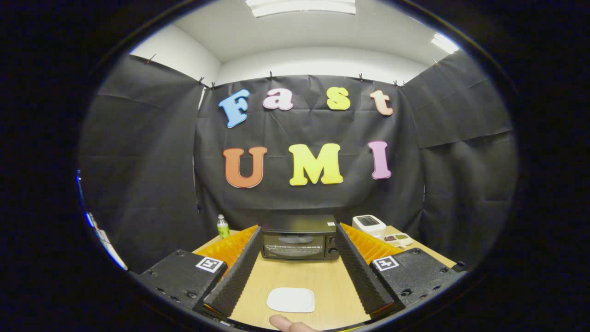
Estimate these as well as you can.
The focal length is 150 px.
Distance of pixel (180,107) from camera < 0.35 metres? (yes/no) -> no
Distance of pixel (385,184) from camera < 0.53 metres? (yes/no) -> no
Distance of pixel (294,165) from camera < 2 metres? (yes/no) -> yes
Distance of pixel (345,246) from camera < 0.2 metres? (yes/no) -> yes
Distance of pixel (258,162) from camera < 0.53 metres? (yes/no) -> no
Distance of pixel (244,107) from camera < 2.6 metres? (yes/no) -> yes
